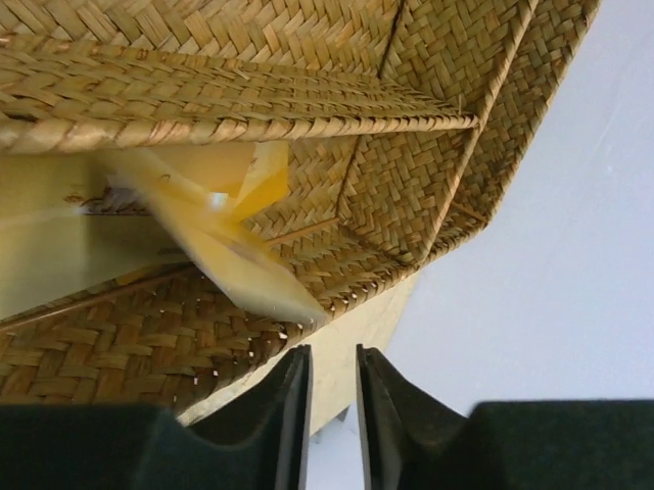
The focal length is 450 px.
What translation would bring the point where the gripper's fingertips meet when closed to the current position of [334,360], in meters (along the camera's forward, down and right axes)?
(0.249, 0.066, 0.005)

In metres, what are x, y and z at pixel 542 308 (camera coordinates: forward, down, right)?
(0.396, 0.058, 0.196)

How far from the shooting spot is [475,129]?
19.6cm

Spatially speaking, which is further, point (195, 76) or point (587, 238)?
point (587, 238)

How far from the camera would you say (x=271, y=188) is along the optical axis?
0.656ft

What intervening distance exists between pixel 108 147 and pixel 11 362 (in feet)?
0.303

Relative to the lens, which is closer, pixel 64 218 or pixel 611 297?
pixel 64 218

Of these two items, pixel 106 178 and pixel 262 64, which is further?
pixel 262 64

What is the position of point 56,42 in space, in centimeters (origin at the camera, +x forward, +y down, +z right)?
(10.8, -4.9, -6.5)

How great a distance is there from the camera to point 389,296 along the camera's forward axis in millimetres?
423

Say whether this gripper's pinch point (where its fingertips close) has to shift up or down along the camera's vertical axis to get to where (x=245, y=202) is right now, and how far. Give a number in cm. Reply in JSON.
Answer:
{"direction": "up", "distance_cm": 5.6}

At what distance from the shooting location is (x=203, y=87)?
0.116m

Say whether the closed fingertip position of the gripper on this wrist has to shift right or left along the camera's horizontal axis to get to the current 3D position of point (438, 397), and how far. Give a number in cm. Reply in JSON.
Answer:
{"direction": "right", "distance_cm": 1.9}

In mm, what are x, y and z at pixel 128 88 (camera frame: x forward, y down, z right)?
(96, -34, -43)

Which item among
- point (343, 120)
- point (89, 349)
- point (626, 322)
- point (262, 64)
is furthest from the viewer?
point (626, 322)

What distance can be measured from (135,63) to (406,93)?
12.7 centimetres

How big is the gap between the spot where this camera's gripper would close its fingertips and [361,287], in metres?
0.063

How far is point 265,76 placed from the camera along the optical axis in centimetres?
14.9

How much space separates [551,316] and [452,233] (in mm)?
179

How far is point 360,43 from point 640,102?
25.7 cm

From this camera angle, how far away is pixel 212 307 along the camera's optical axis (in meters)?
0.170

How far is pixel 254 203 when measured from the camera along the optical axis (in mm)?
195

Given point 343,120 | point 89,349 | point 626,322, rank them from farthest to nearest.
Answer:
1. point 626,322
2. point 89,349
3. point 343,120

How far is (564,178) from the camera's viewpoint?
368 millimetres

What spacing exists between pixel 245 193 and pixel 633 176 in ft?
1.026

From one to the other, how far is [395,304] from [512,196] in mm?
154

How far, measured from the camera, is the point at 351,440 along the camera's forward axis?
54.0 cm
